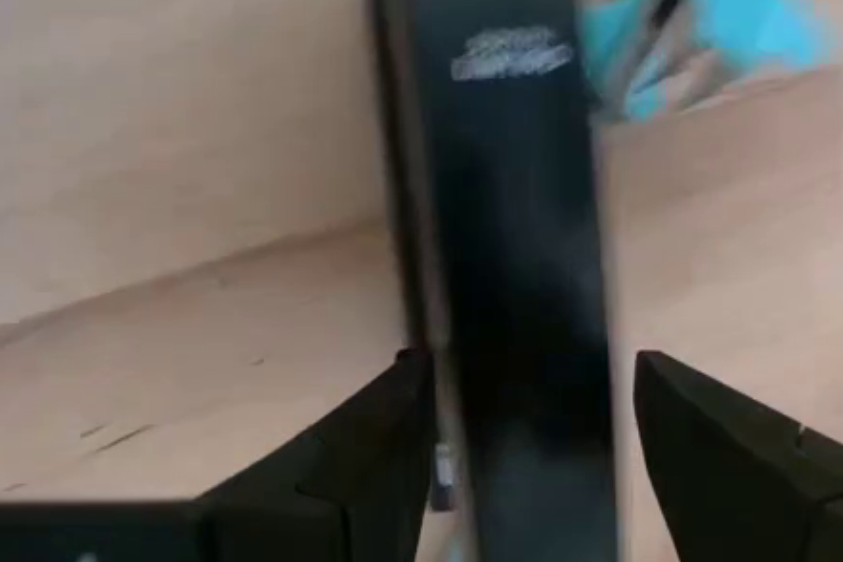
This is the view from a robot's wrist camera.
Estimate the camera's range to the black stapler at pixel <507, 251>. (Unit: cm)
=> 9.8
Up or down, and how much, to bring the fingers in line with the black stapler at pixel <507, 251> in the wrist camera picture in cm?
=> up by 2.5
